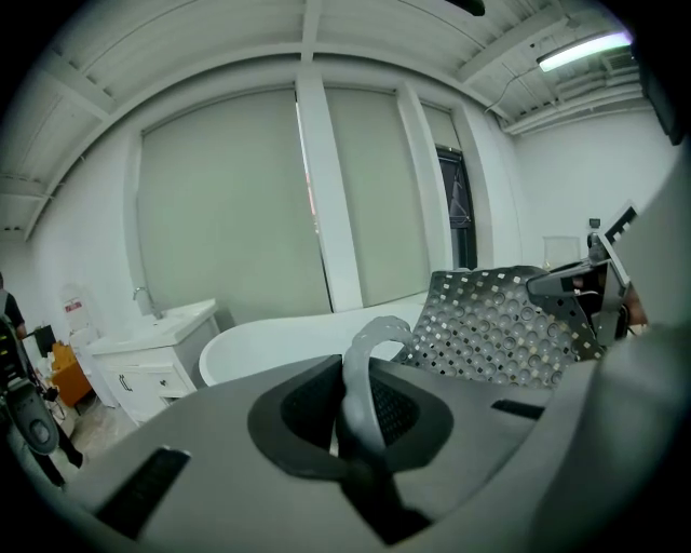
- the bathtub located at column 292, row 334 further than 200 cm from cam
True or false?
- False.
- distance from the surface at column 234, row 307 to the surface at column 352, row 133?
- About 173.1 cm.
- Tell me the distance from the camera to the surface at column 278, row 284.
- About 116.9 cm.
- Which one is farther, camera-wise: the surface at column 234, row 307 or the surface at column 429, row 255?
- The surface at column 429, row 255.
- As seen in the photo, which lies farther from the camera: the surface at column 418, row 137 or the surface at column 458, row 227?
- The surface at column 458, row 227.
- Does the gap between the lens and the surface at column 352, row 133 exceed 210 cm? True or false?
- False.
- How far is the surface at column 418, row 137 to the bathtub located at column 292, row 334?
- About 196.9 cm.
- Please tell me the depth of the surface at column 374, row 269 as seen from the camera.
- About 136.3 cm.
